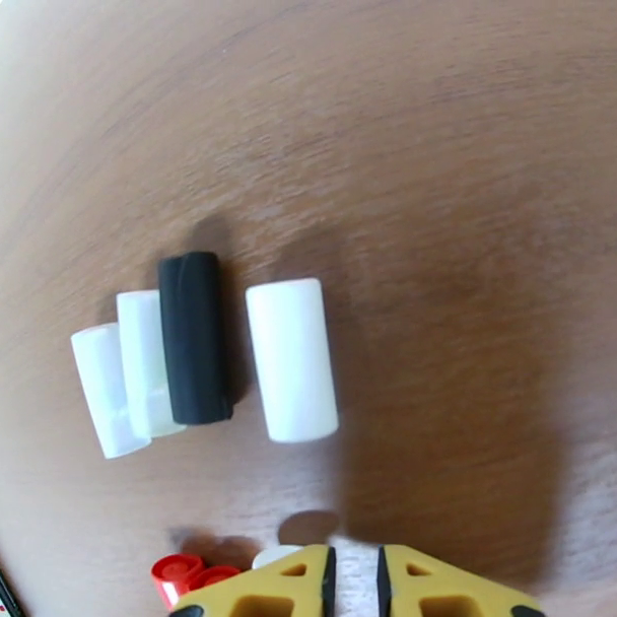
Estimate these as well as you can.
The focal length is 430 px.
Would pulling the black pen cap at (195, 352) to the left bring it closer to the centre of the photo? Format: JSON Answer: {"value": "no"}
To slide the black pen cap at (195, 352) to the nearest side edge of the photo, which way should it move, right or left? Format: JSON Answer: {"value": "left"}
